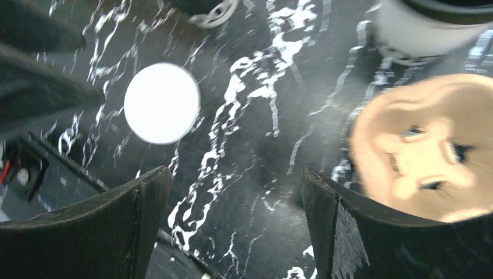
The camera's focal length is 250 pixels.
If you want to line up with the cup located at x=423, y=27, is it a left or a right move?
Should be right.
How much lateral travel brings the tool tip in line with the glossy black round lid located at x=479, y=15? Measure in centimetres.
11.4 centimetres right.
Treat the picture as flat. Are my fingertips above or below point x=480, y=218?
The fingertips appear above point x=480, y=218 in the picture.
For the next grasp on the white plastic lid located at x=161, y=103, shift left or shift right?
My answer: left.
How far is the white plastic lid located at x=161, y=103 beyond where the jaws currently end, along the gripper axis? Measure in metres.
Something like 0.133 metres.
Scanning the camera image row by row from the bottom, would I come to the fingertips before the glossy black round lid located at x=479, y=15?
Yes.
